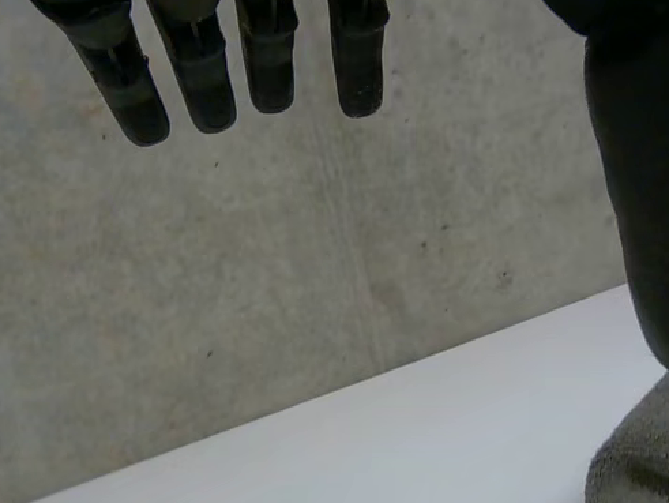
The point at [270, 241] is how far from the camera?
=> approx. 670 millimeters
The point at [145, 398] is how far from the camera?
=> approx. 645 millimeters
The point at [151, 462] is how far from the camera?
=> approx. 635 millimeters
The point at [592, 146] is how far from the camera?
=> approx. 780 millimeters
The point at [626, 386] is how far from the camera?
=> approx. 532 millimeters
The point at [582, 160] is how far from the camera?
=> approx. 778 millimeters
